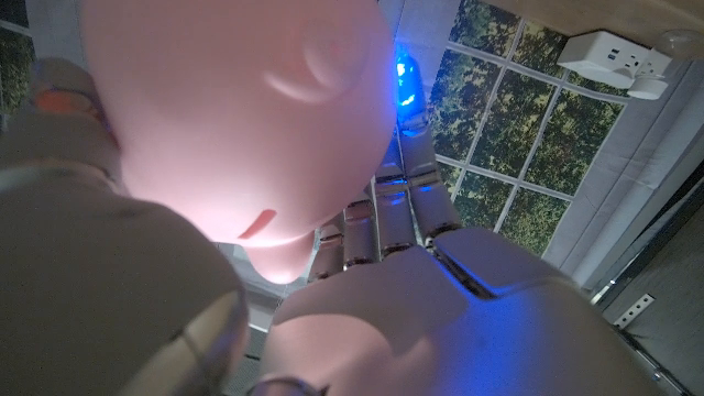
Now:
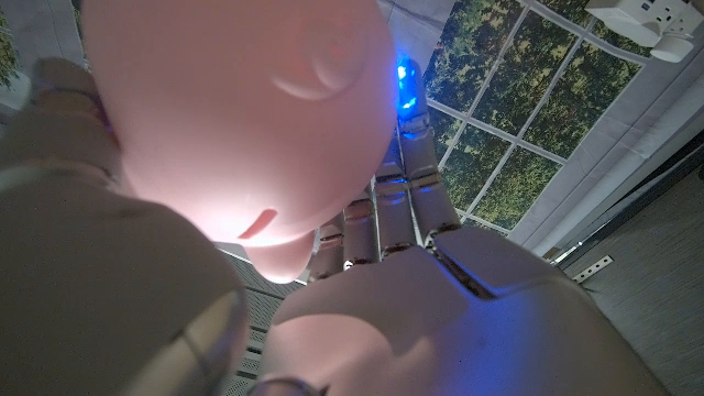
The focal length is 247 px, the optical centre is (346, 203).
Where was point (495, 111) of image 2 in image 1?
[492, 157]
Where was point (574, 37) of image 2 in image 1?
[553, 87]
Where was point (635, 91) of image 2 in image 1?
[624, 128]
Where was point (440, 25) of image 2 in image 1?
[428, 89]
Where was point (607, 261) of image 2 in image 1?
[648, 300]
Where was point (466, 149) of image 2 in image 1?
[470, 194]
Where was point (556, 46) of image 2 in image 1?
[537, 96]
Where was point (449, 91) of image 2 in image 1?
[444, 143]
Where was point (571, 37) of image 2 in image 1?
[550, 87]
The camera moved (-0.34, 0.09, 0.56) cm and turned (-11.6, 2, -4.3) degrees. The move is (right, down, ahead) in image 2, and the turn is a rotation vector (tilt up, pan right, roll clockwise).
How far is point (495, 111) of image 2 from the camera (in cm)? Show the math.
Match in image 1: (492, 157)
Lens distortion: small, but non-square pixels can throw off triangulation
Depth by eye ~ 54.7 cm
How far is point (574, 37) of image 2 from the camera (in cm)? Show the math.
Match in image 1: (553, 87)
Lens distortion: small, but non-square pixels can throw off triangulation
Depth by eye ~ 48.1 cm
